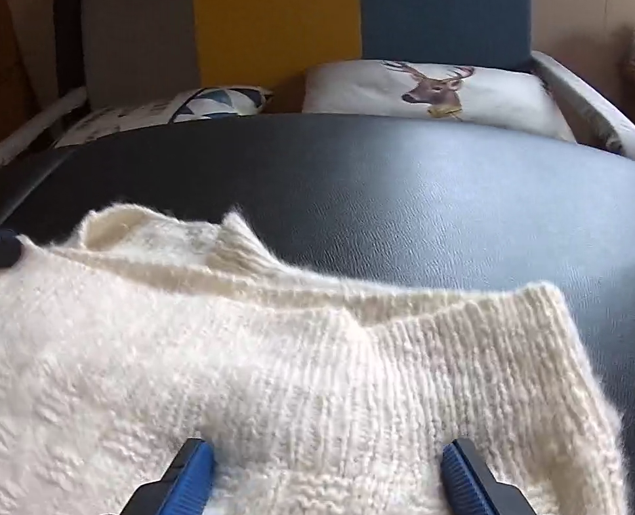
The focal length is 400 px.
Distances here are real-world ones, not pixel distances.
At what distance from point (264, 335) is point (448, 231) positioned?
0.14 m

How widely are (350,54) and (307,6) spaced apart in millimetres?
148

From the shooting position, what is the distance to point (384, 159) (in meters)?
0.32

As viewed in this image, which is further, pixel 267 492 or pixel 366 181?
pixel 366 181

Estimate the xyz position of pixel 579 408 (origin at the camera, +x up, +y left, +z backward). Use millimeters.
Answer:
(-41, -79, -97)

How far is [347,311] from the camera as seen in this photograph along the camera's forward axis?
156 mm

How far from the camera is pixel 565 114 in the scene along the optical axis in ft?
2.03

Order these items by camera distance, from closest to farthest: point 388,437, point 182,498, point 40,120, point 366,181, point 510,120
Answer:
1. point 182,498
2. point 388,437
3. point 366,181
4. point 510,120
5. point 40,120

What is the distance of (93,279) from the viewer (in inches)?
7.13

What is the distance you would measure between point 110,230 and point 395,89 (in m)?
0.58

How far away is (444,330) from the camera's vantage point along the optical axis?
13.9cm

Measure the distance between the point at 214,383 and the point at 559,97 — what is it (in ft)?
2.56

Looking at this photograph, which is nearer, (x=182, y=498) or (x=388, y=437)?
(x=182, y=498)

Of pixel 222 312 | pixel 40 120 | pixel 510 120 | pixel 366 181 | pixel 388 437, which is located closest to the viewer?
pixel 388 437

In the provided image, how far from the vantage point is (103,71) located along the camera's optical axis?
0.92m

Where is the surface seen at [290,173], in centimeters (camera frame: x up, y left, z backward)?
(6.5, 2.0, -30.9)

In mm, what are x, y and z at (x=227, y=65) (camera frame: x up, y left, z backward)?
(462, 207, -870)

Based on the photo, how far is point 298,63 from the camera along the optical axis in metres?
0.84

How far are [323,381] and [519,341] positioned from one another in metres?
0.07

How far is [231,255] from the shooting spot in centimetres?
20.2

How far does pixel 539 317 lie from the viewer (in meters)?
0.13

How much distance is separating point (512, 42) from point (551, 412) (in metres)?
0.90

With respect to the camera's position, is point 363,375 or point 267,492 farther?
point 363,375
